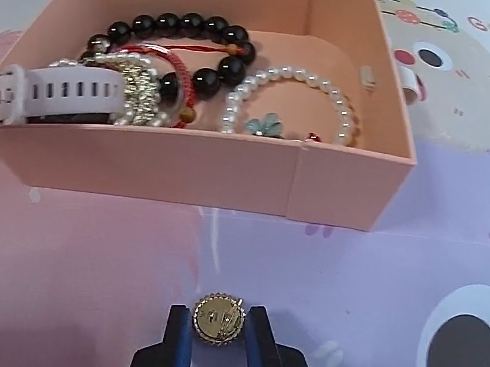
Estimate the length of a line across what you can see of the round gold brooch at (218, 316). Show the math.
Real size ≈ 1.9 cm
Edge pixels: (211, 343), (225, 293)
Size in pixels = √((225 − 211)² + (343 − 293)²) = 52 px
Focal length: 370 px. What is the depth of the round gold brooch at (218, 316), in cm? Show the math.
Distance from the camera = focal length × real size / size in pixels = 370 × 1.9 / 52 = 13.5 cm
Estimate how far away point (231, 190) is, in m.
0.139
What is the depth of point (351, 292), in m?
0.135
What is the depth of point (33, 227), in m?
0.156
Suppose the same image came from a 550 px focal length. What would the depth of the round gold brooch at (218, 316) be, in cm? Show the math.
Distance from the camera = focal length × real size / size in pixels = 550 × 1.9 / 52 = 20.1 cm
